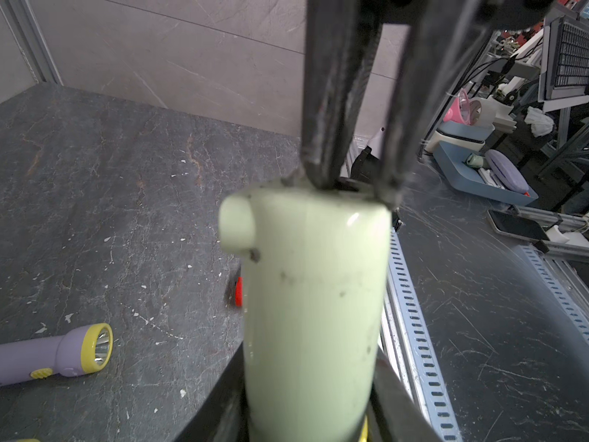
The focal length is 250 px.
pixel x=163, y=237 depth value - 42 centimeters.
pixel x=556, y=82 to pixel x=515, y=411 depth separation - 15 centimeters.
pixel x=512, y=283 depth from viewpoint - 49 centimeters.
